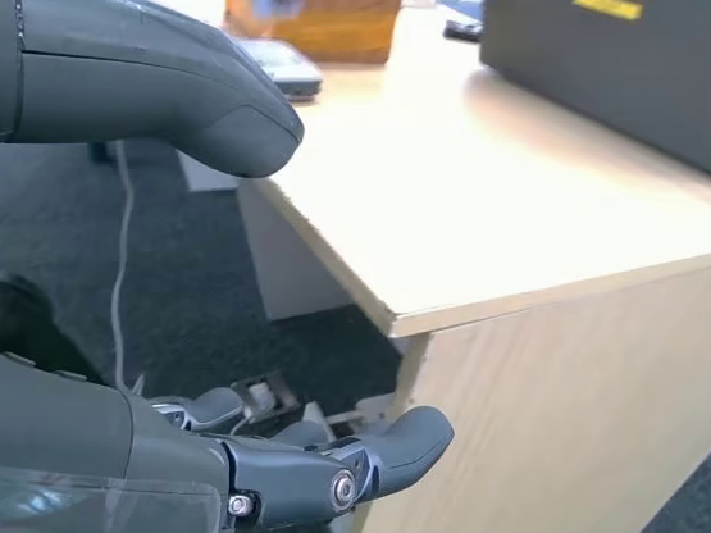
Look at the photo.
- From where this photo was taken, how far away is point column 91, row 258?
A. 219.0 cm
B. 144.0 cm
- B
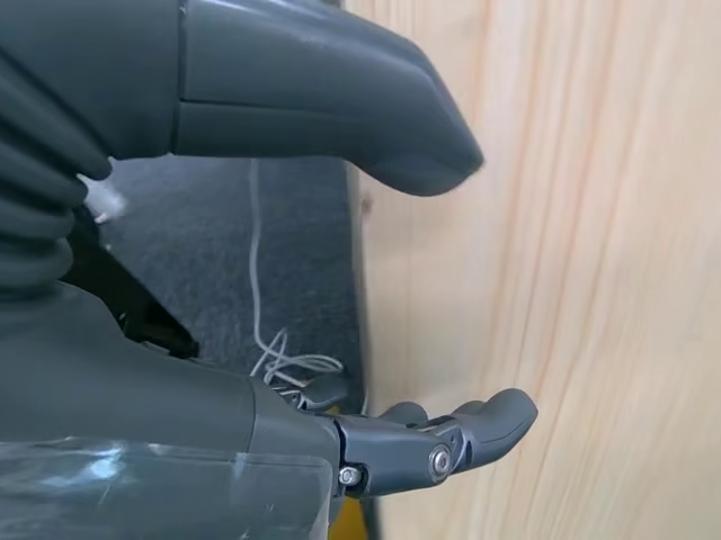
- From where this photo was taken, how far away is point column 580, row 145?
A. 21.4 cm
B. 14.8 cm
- B
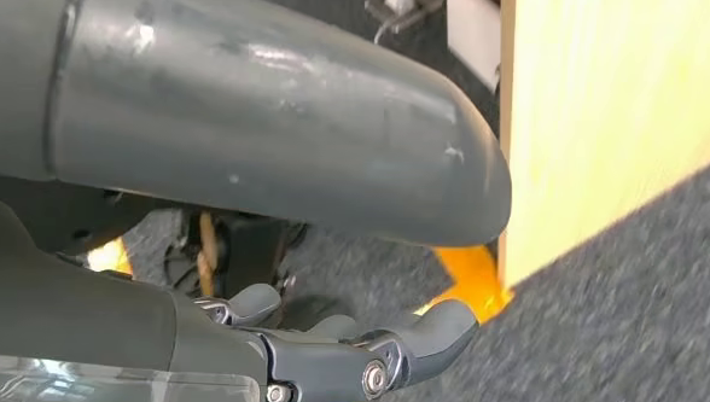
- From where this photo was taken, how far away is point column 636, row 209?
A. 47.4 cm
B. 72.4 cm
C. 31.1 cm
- B
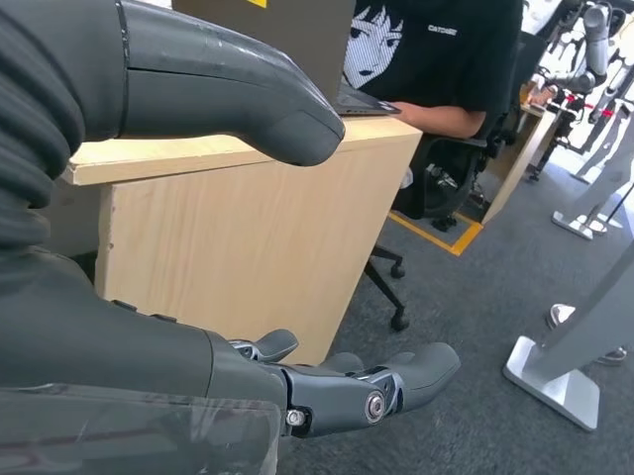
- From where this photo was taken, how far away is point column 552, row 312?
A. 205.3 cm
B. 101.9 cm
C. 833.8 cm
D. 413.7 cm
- A
